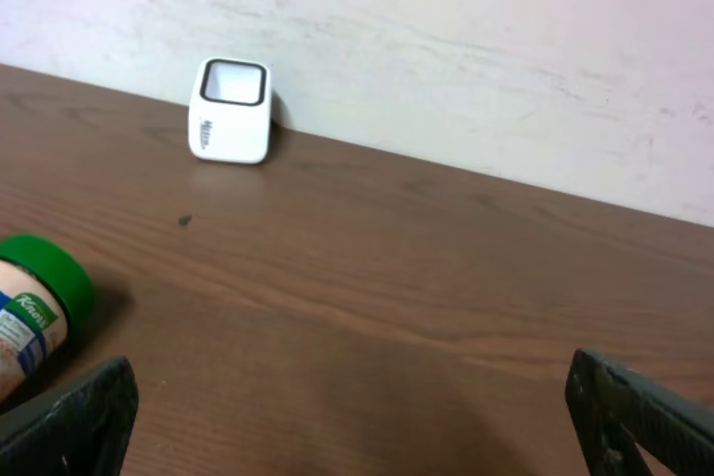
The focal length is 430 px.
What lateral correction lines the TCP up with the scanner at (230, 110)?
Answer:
The side-to-side move that centers the gripper on the scanner at (230, 110) is 5.0 inches left.
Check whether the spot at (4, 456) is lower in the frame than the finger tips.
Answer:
Yes.
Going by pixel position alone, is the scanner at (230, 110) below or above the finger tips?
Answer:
In the 2D image, the scanner at (230, 110) is above the finger tips.
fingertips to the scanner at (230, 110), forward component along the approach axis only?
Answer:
Along where the gripper points, the separation between its tips and the scanner at (230, 110) is 16.2 inches.
